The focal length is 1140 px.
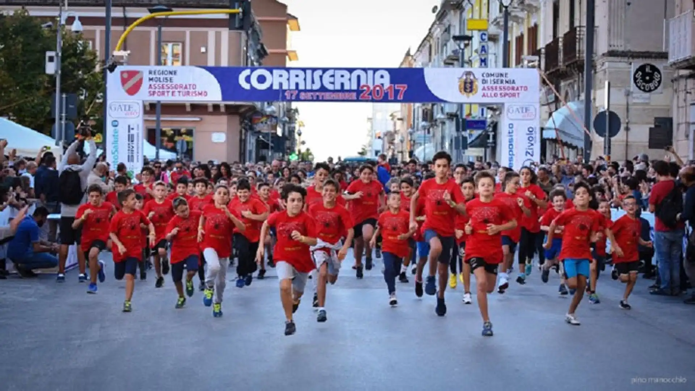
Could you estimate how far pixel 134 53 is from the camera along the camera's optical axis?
59125mm

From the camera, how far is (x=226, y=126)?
60.5 metres

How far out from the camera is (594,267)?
49.5 ft

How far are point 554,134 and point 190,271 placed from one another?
69.8 feet

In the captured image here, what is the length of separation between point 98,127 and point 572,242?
37.3 meters

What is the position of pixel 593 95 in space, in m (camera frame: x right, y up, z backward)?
(7.81, 3.18, -36.34)

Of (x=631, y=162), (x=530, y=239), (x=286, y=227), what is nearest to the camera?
(x=286, y=227)

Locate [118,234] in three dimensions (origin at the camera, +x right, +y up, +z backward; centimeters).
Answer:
(-277, -47, -1377)

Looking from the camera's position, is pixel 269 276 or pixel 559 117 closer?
pixel 269 276

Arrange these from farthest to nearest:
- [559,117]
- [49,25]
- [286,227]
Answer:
[49,25]
[559,117]
[286,227]

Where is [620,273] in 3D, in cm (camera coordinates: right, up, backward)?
(350, -99, -1461)

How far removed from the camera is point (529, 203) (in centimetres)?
1698

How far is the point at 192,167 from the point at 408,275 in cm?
1054

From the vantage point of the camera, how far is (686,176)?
611 inches

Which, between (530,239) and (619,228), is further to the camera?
(530,239)

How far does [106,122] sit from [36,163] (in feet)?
17.7

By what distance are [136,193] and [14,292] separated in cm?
243

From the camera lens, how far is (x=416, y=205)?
46.0 feet

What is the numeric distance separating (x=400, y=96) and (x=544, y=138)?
962 centimetres

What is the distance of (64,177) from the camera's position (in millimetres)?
16922

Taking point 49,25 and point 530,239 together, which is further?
point 49,25

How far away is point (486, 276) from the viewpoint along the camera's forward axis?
38.4ft

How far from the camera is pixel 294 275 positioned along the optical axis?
11680 millimetres
